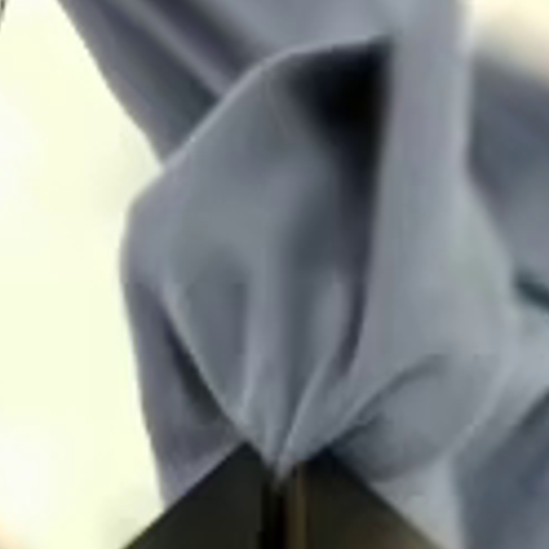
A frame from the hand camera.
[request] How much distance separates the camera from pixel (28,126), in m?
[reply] The camera is 0.768 m from pixel (28,126).
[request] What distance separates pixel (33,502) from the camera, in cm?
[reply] The camera is 67.1 cm from pixel (33,502).
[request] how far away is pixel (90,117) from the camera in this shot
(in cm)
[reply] About 72.5 cm from the camera.
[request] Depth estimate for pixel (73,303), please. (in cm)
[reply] I'd estimate 69.4 cm.
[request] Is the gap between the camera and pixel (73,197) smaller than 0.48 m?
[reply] no
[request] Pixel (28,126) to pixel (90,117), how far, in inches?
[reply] Looks like 2.7 in.
